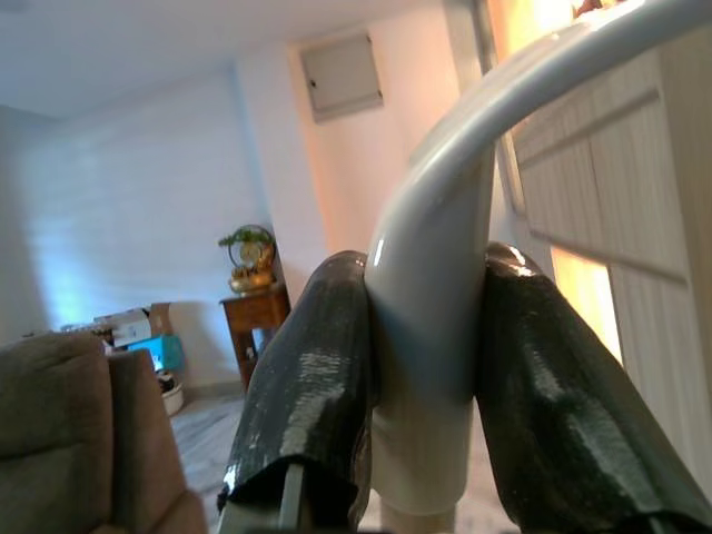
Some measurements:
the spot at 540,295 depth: 0.069 metres.
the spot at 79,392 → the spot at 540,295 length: 1.055 metres.
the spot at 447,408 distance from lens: 0.082 metres.
